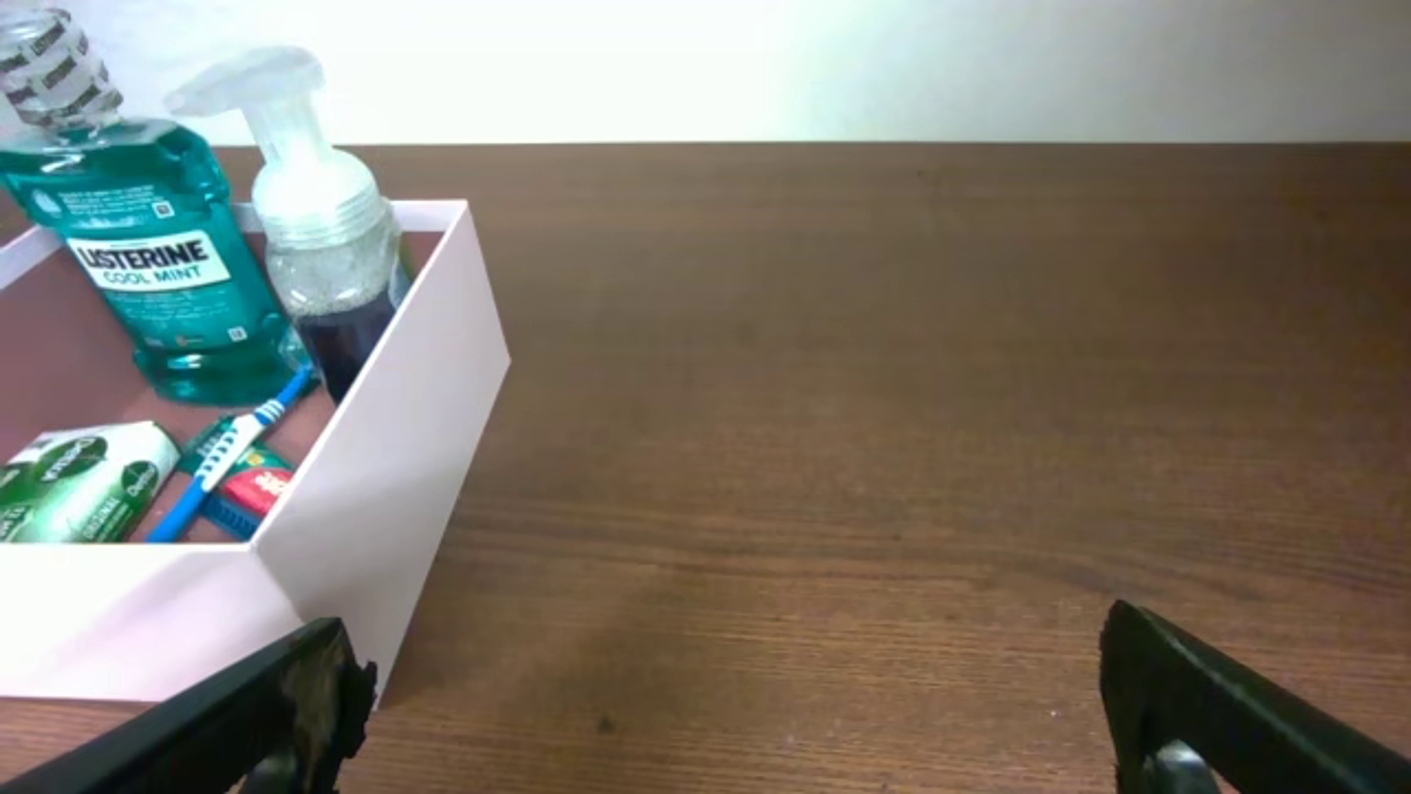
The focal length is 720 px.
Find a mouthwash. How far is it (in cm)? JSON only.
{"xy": [115, 179], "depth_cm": 27.7}
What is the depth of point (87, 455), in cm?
29.6
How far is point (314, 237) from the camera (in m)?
0.255
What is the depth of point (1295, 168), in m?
0.522
